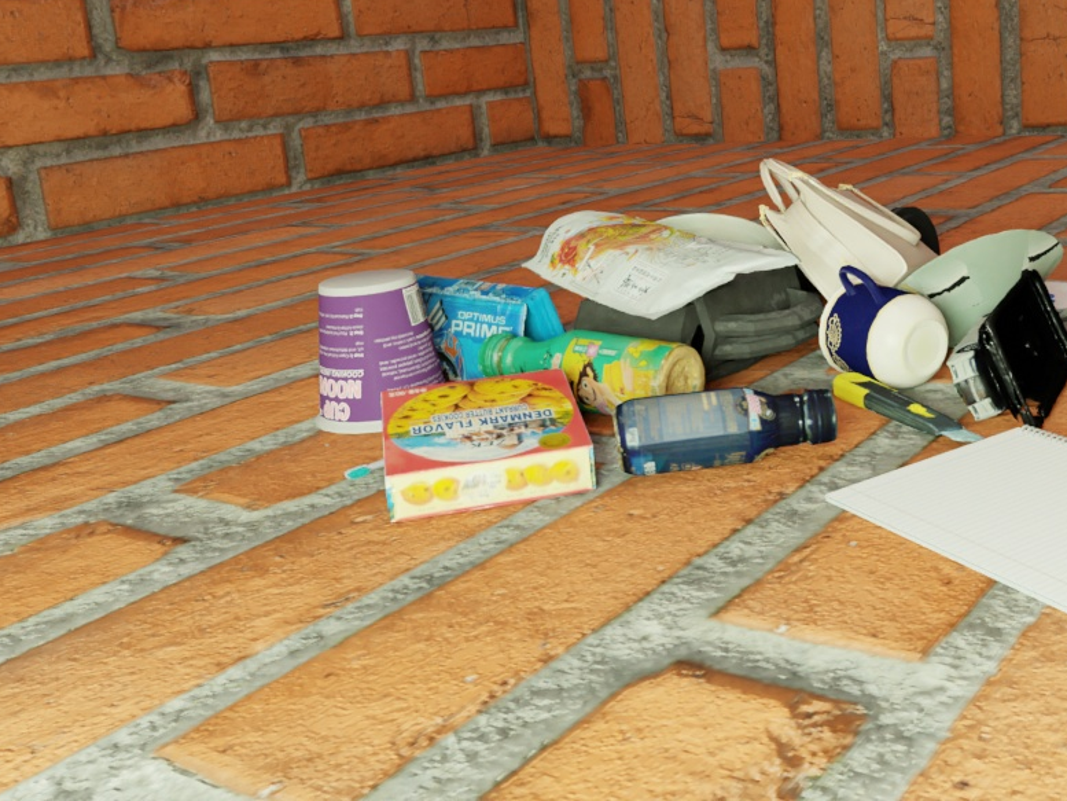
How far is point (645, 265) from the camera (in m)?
1.085
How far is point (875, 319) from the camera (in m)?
1.024
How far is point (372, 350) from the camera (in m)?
1.056
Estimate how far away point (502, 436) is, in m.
0.904
